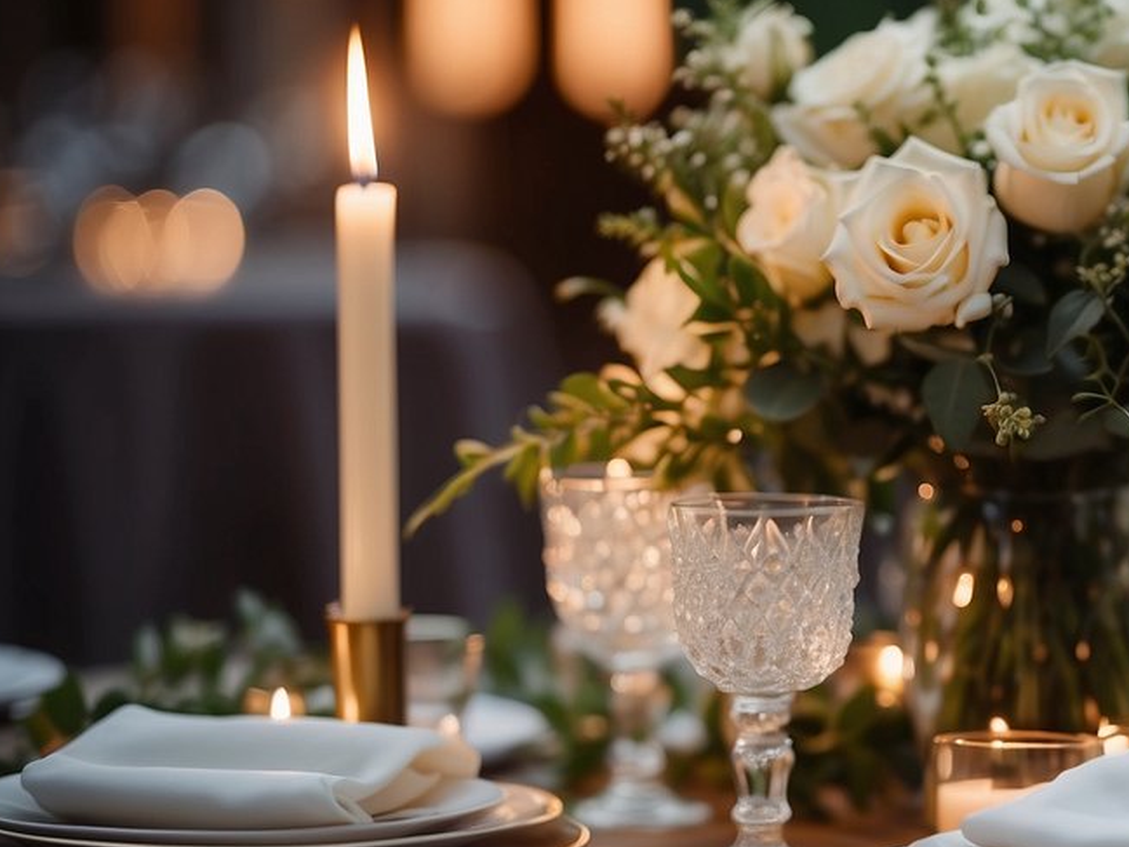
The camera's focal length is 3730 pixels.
> Depth of the flower arrangement from the viewer (feet)? Use a full sentence.
Judging by eye, the flower arrangement is 5.4 ft from the camera.
> Work out how far the white linen napkin near (240,771) is from the camera's viewpoint. Use feet. Use a full sentence.
Measured from the camera, the white linen napkin near (240,771) is 5.0 ft away.
> Tell me how far into the scene the surface at (1067,272) sits, measured from the camera. Use feet. Use a full sentence.
The distance between the camera and the surface at (1067,272) comes out to 5.4 ft.
> How far away from the viewer does the lit candle near (367,371) sit (feet)? Use a full sentence.
The lit candle near (367,371) is at a depth of 5.6 ft.
> i need the depth for the surface at (1002,534)
Use feet. Use a full sentence.
The distance between the camera and the surface at (1002,534) comes out to 5.6 ft.
> Tell me the distance from the camera to the surface at (945,473). Use feet. Use a full sentence.
From the lens, the surface at (945,473) is about 5.6 ft away.
